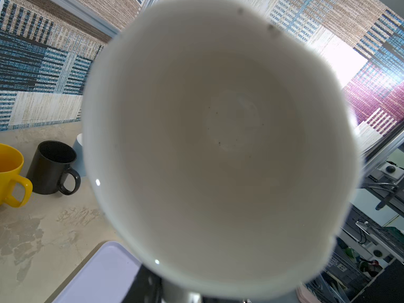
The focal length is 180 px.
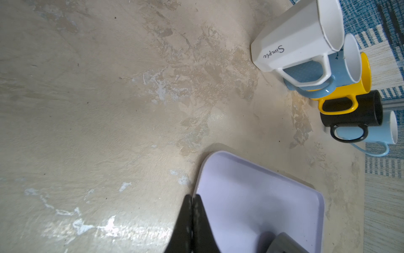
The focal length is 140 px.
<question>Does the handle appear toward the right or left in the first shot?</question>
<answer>left</answer>
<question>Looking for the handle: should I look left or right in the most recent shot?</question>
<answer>right</answer>
